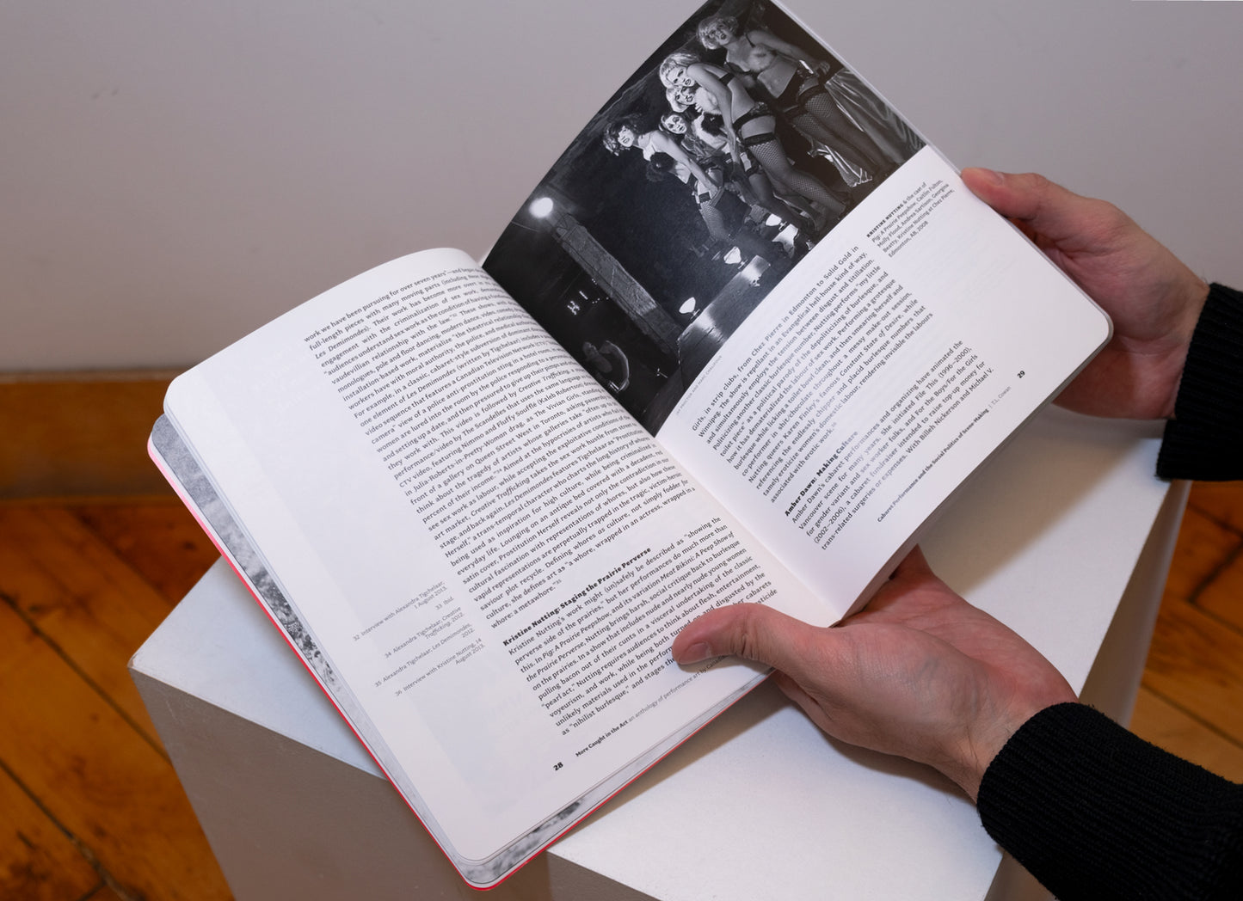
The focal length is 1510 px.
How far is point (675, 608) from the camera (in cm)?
55.7
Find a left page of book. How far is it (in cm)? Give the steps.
Pixel: (474, 549)
Edge pixels: (295, 311), (638, 769)
Size in pixels = √((638 − 295)² + (769 − 311)²) = 572 px
Actual size ≈ 21.0 cm
Distance = focal length × actual size ÷ size in pixels = 1510 × 21.0 ÷ 572 = 55.4 cm
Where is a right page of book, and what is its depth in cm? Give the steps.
Pixel: (883, 379)
Edge pixels: (745, 521), (1017, 234)
Size in pixels = √((1017 − 745)² + (521 − 234)²) = 395 px
Actual size ≈ 15.0 cm
Distance = focal length × actual size ÷ size in pixels = 1510 × 15.0 ÷ 395 = 57.3 cm
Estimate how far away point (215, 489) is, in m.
0.55
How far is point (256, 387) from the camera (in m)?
0.56
